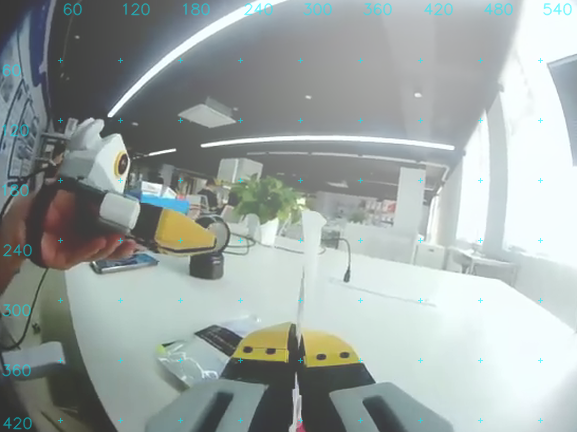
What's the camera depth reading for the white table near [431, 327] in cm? 31.1
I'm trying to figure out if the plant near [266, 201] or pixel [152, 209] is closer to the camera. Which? pixel [152, 209]
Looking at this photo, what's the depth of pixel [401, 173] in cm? 462.5
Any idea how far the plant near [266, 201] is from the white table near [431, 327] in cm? 80.6
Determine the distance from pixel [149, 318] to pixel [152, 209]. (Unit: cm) 19.4
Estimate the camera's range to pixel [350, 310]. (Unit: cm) 39.7
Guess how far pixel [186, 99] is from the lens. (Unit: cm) 342.6
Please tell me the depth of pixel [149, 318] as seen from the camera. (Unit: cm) 24.4
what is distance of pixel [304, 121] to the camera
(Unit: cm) 383.0
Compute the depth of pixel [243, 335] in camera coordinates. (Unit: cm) 23.8
